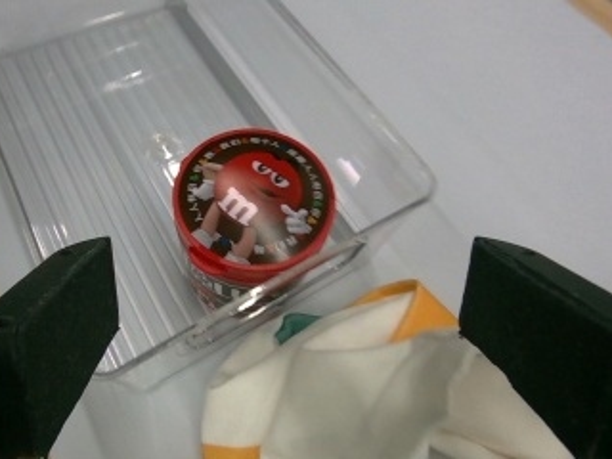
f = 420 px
<question>Tell me how wide the red printed lid at x=253, y=190 is. [cm]</question>
<answer>6.4 centimeters</answer>
